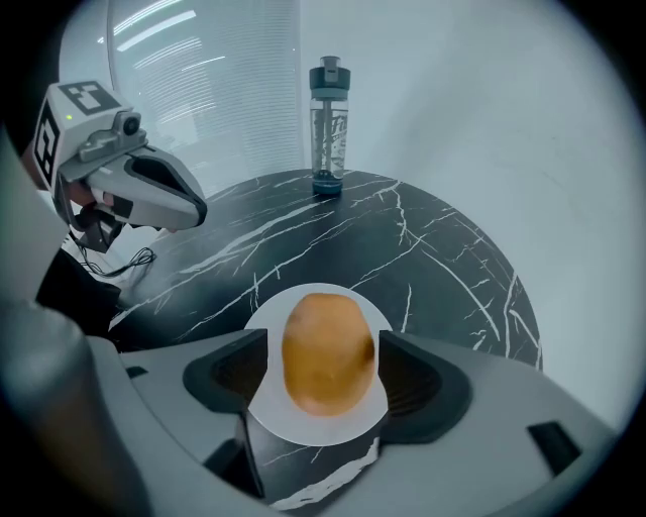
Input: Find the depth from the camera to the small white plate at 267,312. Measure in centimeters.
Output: 15 centimeters.
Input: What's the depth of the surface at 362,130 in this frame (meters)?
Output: 0.49 meters.
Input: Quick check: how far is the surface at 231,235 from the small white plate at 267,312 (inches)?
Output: 7 inches.
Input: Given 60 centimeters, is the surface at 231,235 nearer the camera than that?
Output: Yes.
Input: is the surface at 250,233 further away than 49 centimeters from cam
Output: No.
